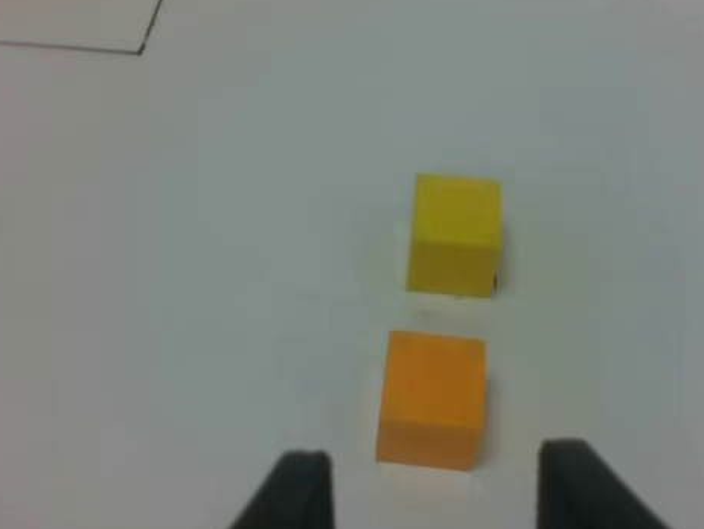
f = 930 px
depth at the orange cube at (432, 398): 351 mm.
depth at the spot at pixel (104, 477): 368 mm.
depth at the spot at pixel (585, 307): 426 mm.
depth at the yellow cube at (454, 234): 401 mm.
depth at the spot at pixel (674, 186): 476 mm.
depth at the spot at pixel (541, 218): 460 mm.
